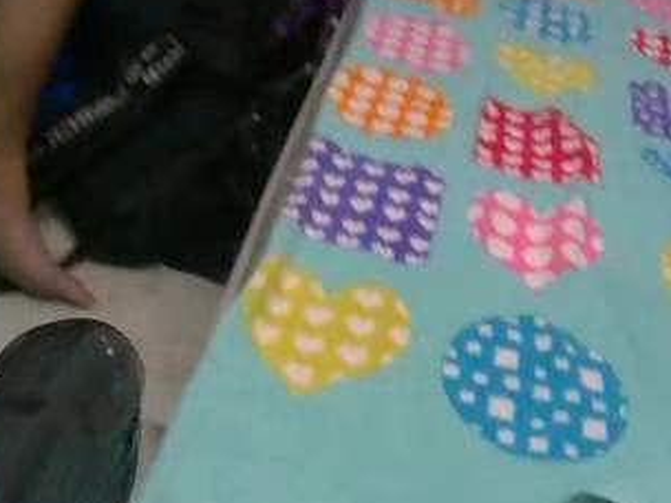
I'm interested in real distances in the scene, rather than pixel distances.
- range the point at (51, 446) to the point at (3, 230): 1.113 m
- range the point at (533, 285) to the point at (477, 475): 0.208 m
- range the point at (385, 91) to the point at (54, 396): 0.837 m
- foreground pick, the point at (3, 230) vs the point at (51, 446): the point at (51, 446)
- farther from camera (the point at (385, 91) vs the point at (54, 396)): the point at (385, 91)
